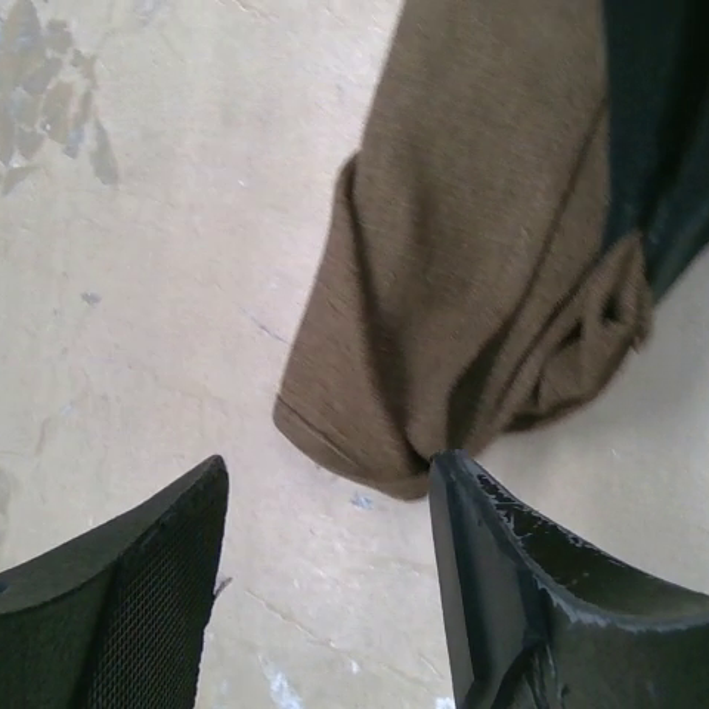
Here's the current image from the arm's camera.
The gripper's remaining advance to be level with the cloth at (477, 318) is 7.7 centimeters.
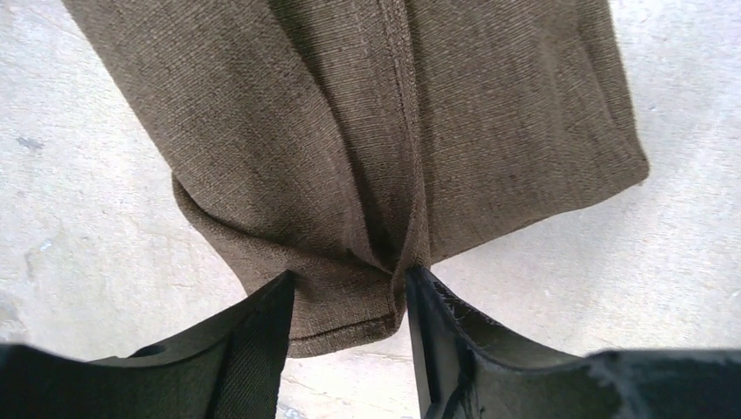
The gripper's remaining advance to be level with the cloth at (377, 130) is 2.7 centimeters.
